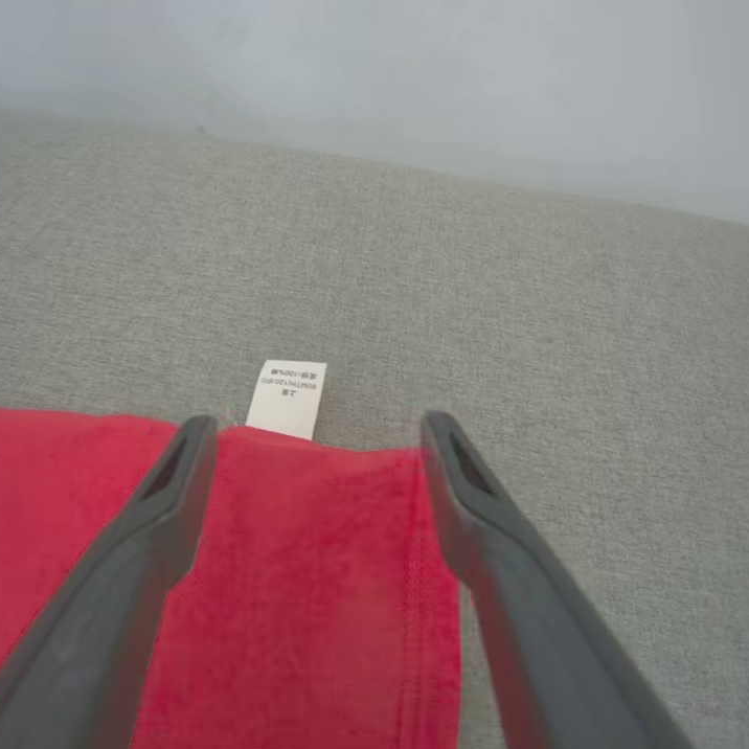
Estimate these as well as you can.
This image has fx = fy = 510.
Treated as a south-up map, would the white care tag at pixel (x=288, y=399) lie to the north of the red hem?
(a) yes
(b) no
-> (b)
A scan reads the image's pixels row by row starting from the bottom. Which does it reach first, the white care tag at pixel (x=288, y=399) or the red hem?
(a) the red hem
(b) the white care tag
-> (a)
